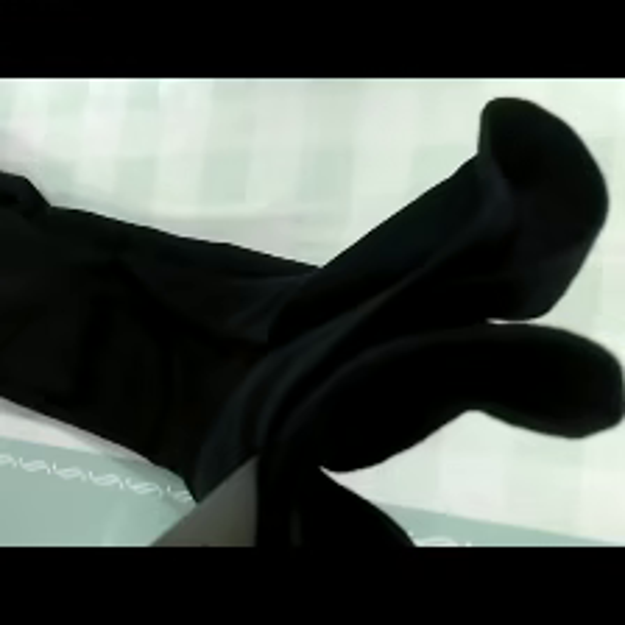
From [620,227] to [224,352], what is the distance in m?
0.258

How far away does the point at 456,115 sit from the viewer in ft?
1.372

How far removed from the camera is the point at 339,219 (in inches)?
17.34

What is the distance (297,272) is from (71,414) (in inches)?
8.10

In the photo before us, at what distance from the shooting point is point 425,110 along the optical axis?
1.397ft

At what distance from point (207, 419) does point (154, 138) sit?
0.753 feet

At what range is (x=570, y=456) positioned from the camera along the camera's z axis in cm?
37.0

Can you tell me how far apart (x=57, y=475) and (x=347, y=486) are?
0.747 ft

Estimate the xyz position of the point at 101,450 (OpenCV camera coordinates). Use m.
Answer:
(-0.128, 0.078, 0.483)

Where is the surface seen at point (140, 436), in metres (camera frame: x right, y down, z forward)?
(-0.095, 0.065, 0.465)

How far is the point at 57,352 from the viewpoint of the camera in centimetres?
49.2

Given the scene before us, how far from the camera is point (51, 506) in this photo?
0.492 m

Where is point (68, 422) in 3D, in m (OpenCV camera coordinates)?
(-0.156, 0.058, 0.493)

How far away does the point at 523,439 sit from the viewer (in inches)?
14.98

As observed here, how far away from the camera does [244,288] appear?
0.448 m

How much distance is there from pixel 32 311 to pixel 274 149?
22.4cm

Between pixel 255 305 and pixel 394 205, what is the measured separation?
0.115m

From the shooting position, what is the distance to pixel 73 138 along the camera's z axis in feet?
1.762
